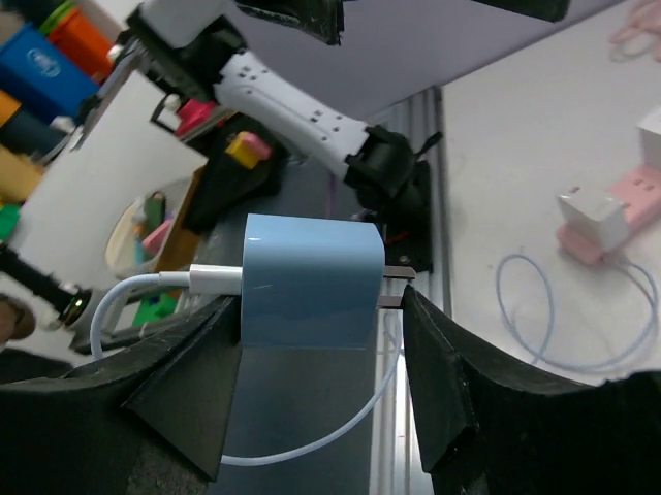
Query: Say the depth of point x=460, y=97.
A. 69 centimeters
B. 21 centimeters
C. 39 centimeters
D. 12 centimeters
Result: A.
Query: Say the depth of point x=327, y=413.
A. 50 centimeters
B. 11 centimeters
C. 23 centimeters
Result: A.
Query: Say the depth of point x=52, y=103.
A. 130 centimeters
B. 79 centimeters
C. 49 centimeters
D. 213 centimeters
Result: D.
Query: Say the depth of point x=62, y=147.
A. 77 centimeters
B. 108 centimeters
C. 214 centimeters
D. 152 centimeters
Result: C.
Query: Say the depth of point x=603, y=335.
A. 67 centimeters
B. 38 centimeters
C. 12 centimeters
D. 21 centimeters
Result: B.
